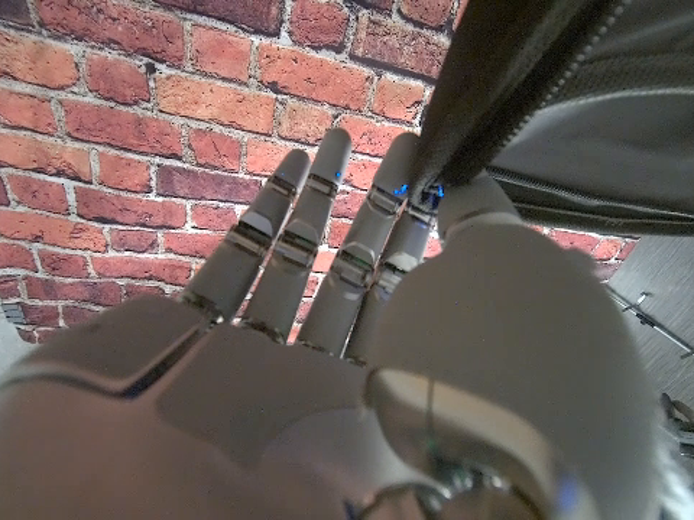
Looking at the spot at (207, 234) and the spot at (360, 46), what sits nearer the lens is the spot at (360, 46).
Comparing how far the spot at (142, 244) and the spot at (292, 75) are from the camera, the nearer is the spot at (292, 75).
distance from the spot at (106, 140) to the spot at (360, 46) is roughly 45 cm
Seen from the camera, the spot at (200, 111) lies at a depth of 54 cm.
